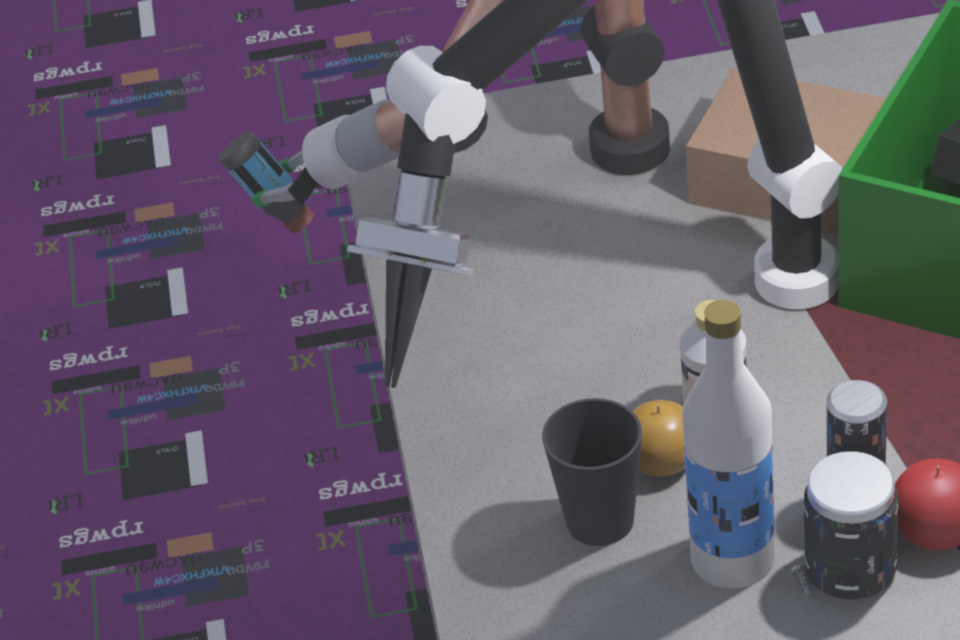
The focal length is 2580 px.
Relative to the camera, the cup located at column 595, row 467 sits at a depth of 2.27 metres.
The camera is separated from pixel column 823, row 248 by 2.57 metres.
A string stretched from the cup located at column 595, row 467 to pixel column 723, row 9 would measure 0.43 metres.
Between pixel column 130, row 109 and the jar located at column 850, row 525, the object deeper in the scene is pixel column 130, row 109.
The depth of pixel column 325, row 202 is 3.93 metres.
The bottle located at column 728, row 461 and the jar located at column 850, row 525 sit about 0.12 metres from each other.
